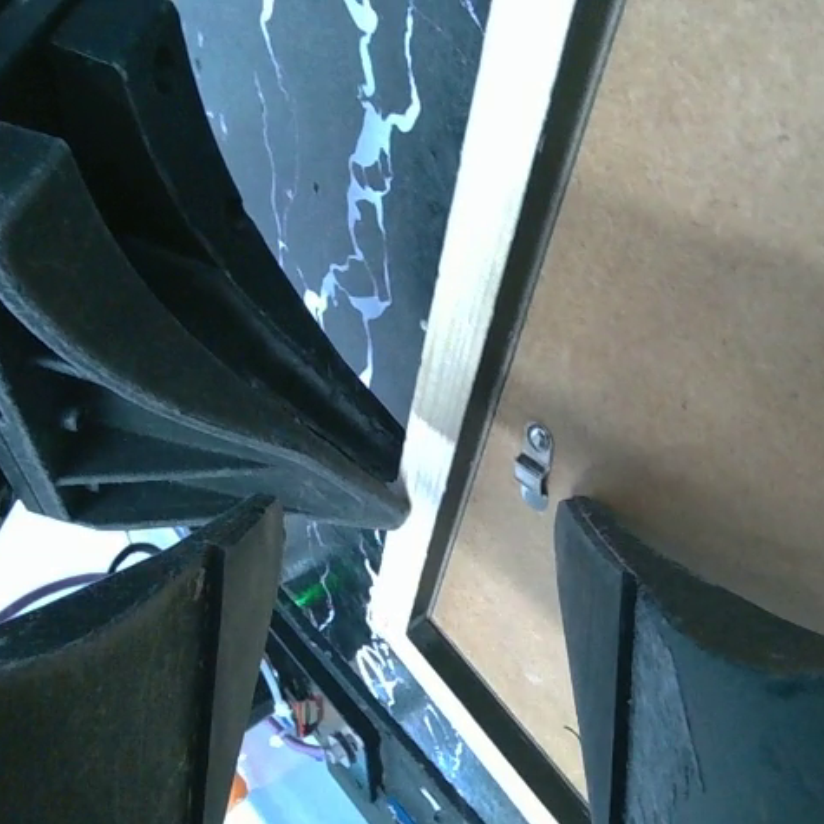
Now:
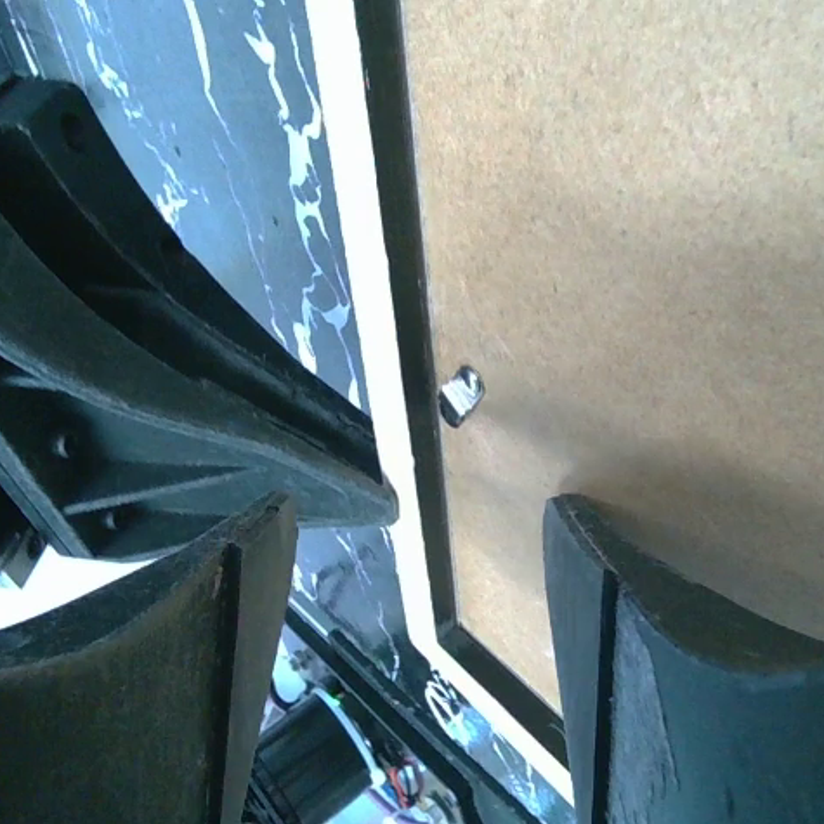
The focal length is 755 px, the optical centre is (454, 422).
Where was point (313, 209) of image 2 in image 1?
[373, 196]
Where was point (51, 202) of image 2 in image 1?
[110, 168]
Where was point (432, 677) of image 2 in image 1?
[371, 644]
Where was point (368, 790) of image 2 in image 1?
[269, 717]
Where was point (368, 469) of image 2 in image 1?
[388, 475]
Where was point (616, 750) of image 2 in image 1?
on the gripper
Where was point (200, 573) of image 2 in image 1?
on the gripper
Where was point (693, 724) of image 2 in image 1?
on the gripper
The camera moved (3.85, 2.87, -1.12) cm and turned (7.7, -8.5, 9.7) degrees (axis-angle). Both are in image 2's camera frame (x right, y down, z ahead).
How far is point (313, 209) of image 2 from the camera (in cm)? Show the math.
Match in image 1: (373, 196)
Lens distortion: small
Corrected for the turn = (373, 196) rotated by (-7.7, 8.5, -9.7) degrees = (459, 311)
Parallax in x = 459 - 313 = 146 px
Pixels from centre = 459 - 454 = 5 px
Depth = (focal length * move right - pixels from centre * move ahead) / parallax = (755 * 3.85 - 5 * (-1.12)) / 146 = (2906.75 - (-5.6)) / 146 = 2912.35 / 146 = 19.9 cm
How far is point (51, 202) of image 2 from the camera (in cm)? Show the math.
Match in image 1: (110, 168)
Lens distortion: small
Corrected for the turn = (110, 168) rotated by (-7.7, 8.5, -9.7) degrees = (219, 334)
Parallax in x = 219 - 51 = 168 px
Pixels from centre = 219 - 454 = -235 px
Depth = (focal length * move right - pixels from centre * move ahead) / parallax = (755 * 3.85 - (-235) * (-1.12)) / 168 = (2906.75 - 263.2) / 168 = 2643.55 / 168 = 15.7 cm
